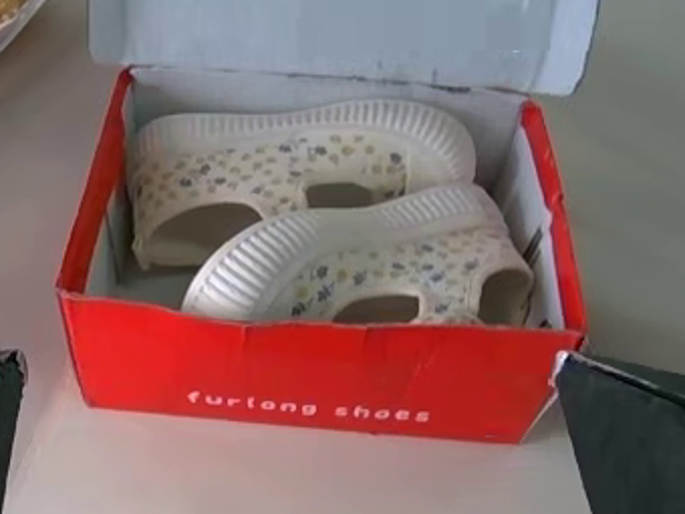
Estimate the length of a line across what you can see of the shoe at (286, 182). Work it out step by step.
Real size ≈ 15.5 cm
Opposite edges: (131, 194), (475, 168)
Apparent size = √((475 - 131)² + (194 - 168)²) = 345 px
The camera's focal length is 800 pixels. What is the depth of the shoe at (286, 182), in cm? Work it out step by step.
Distance = focal length × real size / apparent size = 800 × 15.5 / 345 = 35.9 cm
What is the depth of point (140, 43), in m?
0.360
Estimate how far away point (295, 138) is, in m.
0.364
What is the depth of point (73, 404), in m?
0.344
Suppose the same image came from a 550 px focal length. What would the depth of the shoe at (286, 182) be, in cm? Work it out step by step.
Distance = focal length × real size / apparent size = 550 × 15.5 / 345 = 24.7 cm
